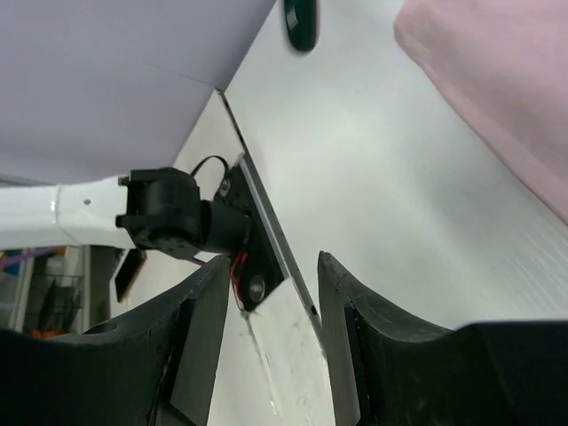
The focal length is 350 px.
The cloth at 497,89 from pixel 142,352, distance?
I'd say 26.2 cm.
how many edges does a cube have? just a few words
twelve edges
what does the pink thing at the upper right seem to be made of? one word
fabric
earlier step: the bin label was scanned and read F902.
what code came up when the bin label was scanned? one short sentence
the bin label read F902.
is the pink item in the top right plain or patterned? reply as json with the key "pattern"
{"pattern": "plain"}
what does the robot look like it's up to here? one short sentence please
it seems to be getting ready to handle things on a white table, maybe the pink cloth or the dark green object.
